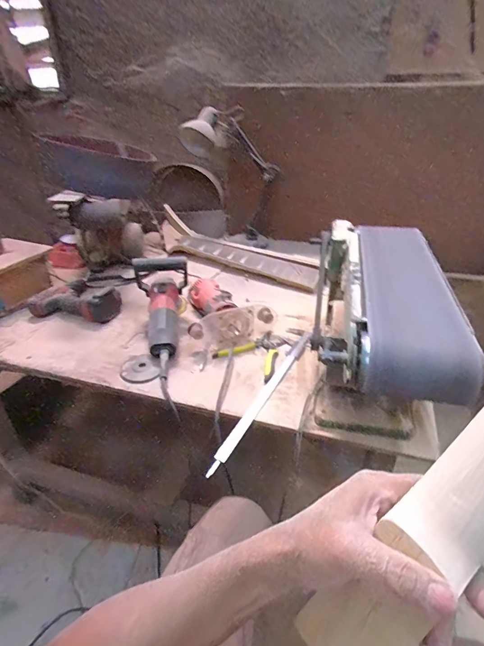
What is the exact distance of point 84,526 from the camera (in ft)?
3.900

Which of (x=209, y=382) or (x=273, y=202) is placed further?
(x=273, y=202)

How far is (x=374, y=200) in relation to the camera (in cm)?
124.2

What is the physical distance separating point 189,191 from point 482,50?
3.331 ft

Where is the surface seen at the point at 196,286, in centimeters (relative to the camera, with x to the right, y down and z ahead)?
(-11.6, -9.4, 92.5)

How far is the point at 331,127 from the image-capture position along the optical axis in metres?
1.131

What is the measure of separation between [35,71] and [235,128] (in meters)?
0.880

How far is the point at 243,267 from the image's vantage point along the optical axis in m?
1.086

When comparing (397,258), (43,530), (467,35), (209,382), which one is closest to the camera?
(397,258)

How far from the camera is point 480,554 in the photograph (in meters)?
0.222

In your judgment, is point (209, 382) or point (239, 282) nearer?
point (209, 382)

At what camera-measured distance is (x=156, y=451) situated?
4.349ft

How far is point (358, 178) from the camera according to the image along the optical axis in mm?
1196

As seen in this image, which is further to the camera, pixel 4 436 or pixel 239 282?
pixel 4 436

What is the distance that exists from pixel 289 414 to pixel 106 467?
0.978 meters

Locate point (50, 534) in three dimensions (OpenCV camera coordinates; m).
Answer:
(-0.627, 0.691, 1.178)

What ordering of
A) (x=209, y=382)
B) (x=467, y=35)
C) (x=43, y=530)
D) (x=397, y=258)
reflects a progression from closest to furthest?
(x=397, y=258) → (x=209, y=382) → (x=467, y=35) → (x=43, y=530)

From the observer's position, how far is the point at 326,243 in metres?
0.659

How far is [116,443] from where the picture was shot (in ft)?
4.488

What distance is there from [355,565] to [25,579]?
49.65 inches

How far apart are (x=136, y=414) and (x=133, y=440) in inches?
3.80

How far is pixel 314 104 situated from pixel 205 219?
535mm

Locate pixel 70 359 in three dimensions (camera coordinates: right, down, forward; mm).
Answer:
(-373, 80, 783)
